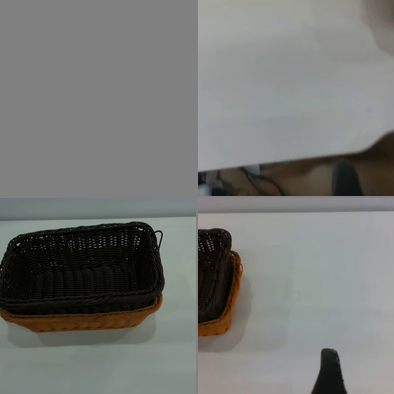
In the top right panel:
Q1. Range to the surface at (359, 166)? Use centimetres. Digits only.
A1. 127.6

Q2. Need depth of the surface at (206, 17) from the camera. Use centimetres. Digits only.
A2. 48.7

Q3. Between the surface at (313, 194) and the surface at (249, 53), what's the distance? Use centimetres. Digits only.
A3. 91.3

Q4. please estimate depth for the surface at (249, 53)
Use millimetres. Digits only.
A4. 473

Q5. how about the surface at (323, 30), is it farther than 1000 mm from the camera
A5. No

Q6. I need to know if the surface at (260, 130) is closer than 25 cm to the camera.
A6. No

